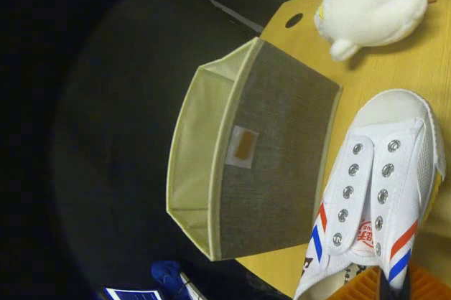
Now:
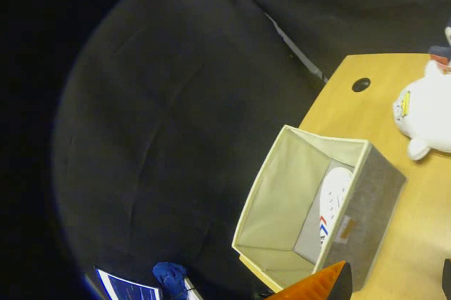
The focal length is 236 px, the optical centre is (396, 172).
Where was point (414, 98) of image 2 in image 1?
[329, 1]
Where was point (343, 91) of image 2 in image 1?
[277, 31]
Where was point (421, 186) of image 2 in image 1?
[359, 92]
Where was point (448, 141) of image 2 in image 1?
[373, 28]
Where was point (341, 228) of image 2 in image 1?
[233, 143]
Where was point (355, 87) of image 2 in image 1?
[288, 24]
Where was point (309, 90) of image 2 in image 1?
hidden
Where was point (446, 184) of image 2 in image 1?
[387, 86]
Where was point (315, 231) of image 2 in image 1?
hidden
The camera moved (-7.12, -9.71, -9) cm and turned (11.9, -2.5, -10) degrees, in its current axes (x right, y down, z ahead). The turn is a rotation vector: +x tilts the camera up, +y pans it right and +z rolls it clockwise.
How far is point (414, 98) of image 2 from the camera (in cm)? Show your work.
Match in image 1: (329, 1)
Lens distortion: too large to triangulate
Depth by eye ≈ 38.9 cm
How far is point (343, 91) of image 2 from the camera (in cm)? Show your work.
Match in image 1: (277, 31)
Lens distortion: too large to triangulate
Depth by eye ≈ 65.9 cm
